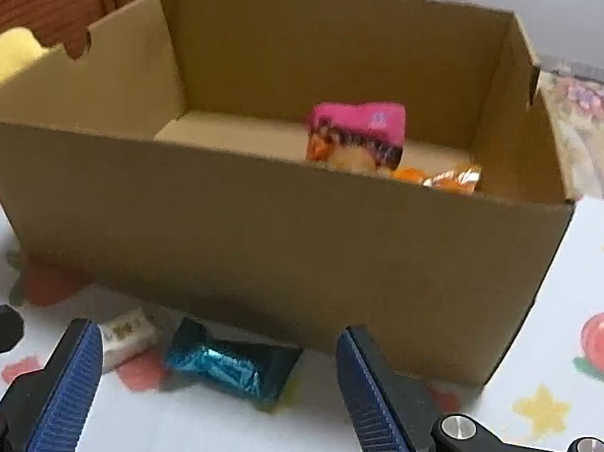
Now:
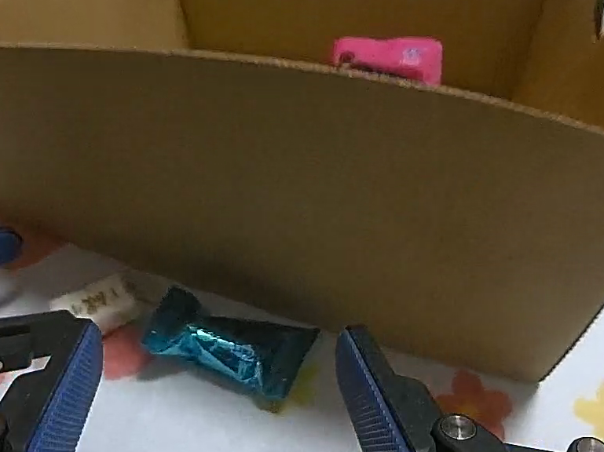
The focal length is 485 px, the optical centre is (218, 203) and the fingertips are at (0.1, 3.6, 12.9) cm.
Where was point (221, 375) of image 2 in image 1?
[226, 384]
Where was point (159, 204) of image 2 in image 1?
[175, 253]
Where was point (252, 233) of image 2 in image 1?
[248, 274]
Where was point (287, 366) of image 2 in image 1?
[278, 377]
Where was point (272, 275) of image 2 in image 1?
[264, 305]
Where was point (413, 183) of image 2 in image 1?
[367, 238]
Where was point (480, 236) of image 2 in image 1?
[419, 275]
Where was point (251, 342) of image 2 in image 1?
[250, 358]
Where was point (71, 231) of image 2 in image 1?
[95, 274]
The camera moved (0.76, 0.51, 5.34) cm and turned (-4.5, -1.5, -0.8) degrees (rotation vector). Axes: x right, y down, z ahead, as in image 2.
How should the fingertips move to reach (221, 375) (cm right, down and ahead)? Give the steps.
In image 1: (226, 384)
Lens distortion: too large to triangulate
Estimated depth ≈ 18.7 cm
Right of the camera ≈ 0.1 cm
Down from the camera ≈ 7.0 cm
Offset = (right, down, depth) − fingertips = (0.1, 7.0, 18.7) − (0.1, 3.6, 12.9) = (0.0, 3.4, 5.8) cm
Between the fingers? no
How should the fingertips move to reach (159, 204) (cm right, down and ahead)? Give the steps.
In image 1: (175, 253)
Lens distortion: small
With the camera's turn undone = (175, 253) rotated by (4.5, 1.5, 0.8) degrees = (188, 214)
Shift in x = 188 − 159 = 29 px
Pixels from centre = 188 − 218 = -30 px
Depth = (focal length × move right − pixels from centre × move ahead) ÷ shift = (485 × 0.76 − (-30) × 5.34) ÷ 29 = (368.6 − (-160.2)) ÷ 29 = 528.8 ÷ 29 = 18.2 cm
Right of the camera = (x − centre x) × depth ÷ focal length = (159 − 218) × 18.2 ÷ 485 = -2.2 cm
Down from the camera = (y − centre y) × depth ÷ focal length = (204 − 203) × 18.2 ÷ 485 = 0.0 cm
Offset = (right, down, depth) − fingertips = (-2.2, 0.0, 18.2) − (0.1, 3.6, 12.9) = (-2.3, -3.6, 5.3) cm
Between the fingers? no
